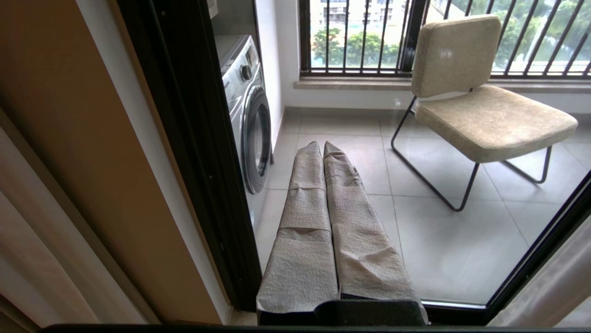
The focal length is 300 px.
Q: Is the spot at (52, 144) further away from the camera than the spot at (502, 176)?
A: no
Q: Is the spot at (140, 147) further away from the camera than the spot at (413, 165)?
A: no
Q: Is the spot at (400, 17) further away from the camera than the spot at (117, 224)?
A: yes
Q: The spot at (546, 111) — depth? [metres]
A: about 1.49 m
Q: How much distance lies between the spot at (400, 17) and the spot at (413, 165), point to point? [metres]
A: about 0.94 m
